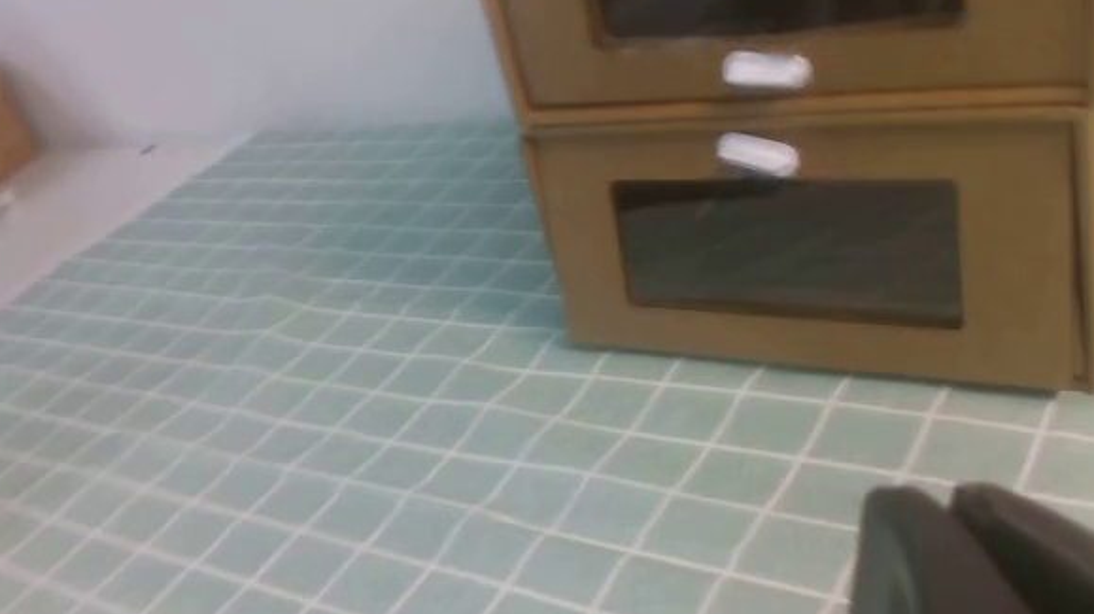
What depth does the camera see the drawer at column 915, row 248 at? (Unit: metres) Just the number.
0.526
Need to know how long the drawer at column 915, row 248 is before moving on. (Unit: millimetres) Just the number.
266
